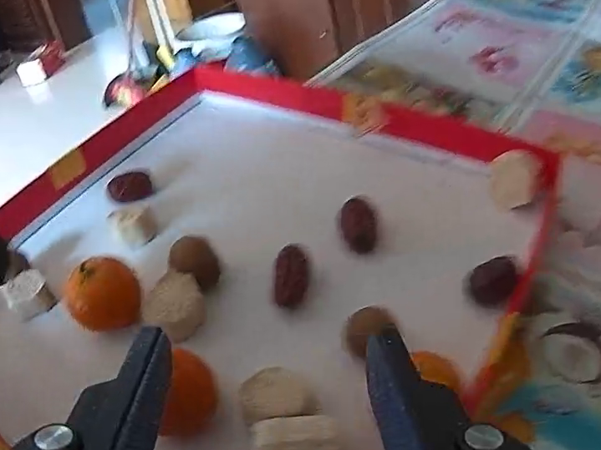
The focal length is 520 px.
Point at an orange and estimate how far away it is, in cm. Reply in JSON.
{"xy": [99, 295], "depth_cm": 20.7}
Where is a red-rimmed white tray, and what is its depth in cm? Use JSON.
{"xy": [253, 163], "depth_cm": 30.6}
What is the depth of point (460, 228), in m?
0.240
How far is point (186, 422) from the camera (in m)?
0.170
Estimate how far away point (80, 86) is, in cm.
272.4
